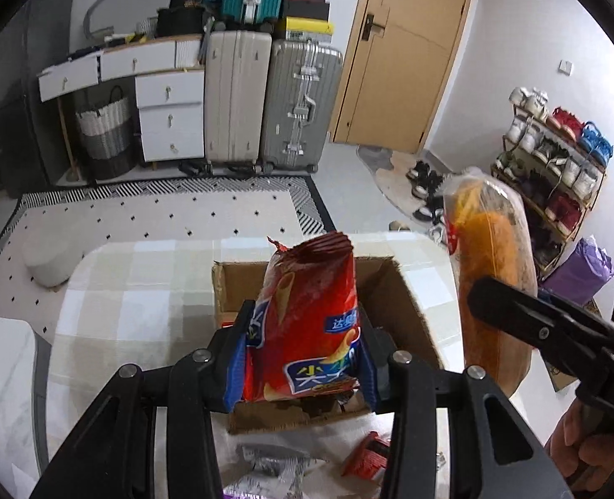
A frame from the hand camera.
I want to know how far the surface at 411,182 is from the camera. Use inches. 79.6
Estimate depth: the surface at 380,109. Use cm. 209.7
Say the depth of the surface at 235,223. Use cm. 127.2
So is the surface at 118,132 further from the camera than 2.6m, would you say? No.
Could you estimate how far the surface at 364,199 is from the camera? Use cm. 164.6
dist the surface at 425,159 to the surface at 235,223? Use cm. 226.6
